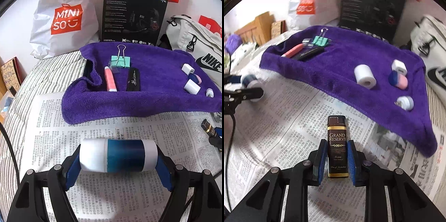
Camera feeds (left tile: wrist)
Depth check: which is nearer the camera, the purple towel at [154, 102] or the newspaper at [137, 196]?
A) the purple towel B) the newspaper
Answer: B)
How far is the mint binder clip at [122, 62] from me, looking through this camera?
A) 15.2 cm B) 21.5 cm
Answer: B)
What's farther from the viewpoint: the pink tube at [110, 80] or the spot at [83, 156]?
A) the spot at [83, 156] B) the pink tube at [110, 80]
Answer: B)
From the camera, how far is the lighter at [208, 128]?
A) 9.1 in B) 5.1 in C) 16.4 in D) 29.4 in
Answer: B)
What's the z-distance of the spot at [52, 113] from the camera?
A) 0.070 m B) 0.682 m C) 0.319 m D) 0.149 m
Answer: D)
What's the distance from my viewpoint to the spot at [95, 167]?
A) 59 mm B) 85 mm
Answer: B)
